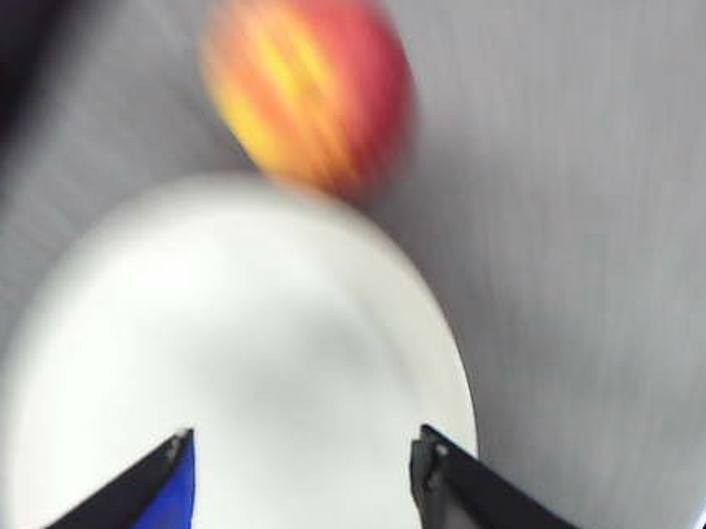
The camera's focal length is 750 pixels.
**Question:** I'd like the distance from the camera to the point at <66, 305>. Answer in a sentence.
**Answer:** The range from the camera to the point at <66, 305> is 33.6 cm.

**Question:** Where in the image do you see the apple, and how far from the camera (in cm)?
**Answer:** <309, 70>, 26.0 cm

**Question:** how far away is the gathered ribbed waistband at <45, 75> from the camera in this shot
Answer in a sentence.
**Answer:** I can't spot any gathered ribbed waistband.

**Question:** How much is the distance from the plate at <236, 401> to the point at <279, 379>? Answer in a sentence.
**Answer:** The Euclidean distance from the plate at <236, 401> to the point at <279, 379> measures 2.1 cm.

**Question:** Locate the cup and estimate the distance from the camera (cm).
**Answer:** I can't spot any cup.

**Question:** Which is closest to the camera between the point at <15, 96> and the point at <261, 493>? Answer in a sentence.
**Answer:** Out of the point at <15, 96> and the point at <261, 493>, closest to the camera is the point at <261, 493>.

